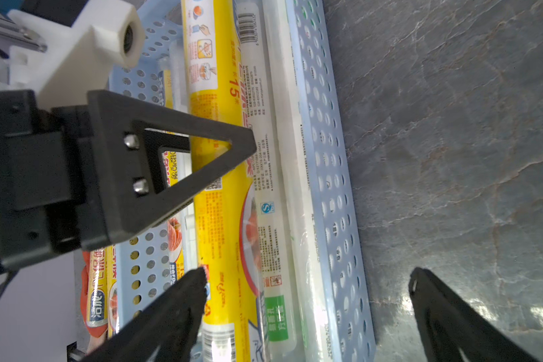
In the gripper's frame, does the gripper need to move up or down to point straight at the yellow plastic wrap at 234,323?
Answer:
down
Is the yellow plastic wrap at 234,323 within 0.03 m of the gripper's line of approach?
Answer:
nope
